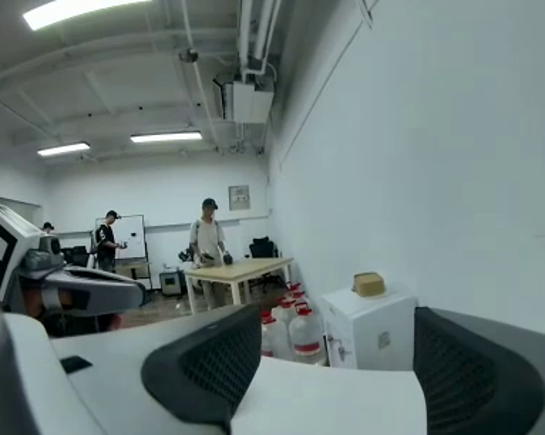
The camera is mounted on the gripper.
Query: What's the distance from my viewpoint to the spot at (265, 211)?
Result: 505.2 cm
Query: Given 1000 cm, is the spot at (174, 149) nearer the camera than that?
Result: Yes
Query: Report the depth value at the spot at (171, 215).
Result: 505.5 cm
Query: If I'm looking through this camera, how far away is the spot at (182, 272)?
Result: 484.6 cm
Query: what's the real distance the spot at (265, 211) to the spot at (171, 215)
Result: 216.1 cm
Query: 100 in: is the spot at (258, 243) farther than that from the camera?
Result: Yes
